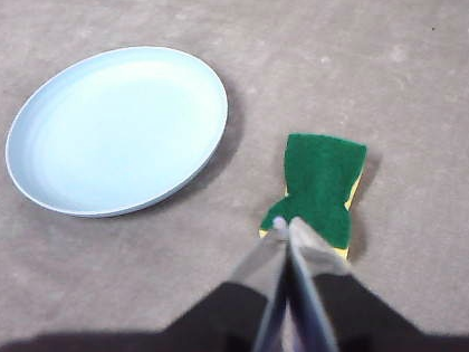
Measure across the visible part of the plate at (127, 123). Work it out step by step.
True span ~ 20.0 cm
Opposite edges: (10, 175), (223, 89)
Span in pixels = sqrt((223 - 10)**2 + (175 - 89)**2) = 230 px
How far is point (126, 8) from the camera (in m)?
0.61
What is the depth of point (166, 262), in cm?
40.0
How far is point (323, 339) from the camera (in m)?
0.08
